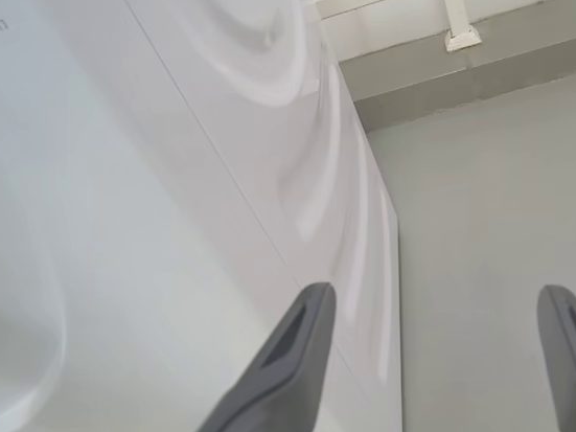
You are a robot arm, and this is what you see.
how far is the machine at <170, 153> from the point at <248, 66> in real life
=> Estimated: 138 mm.
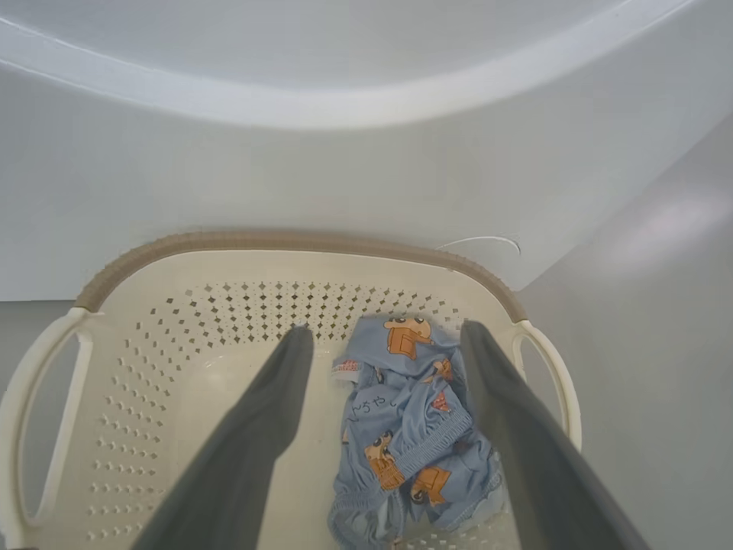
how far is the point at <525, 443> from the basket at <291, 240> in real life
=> Estimated: 226 mm.
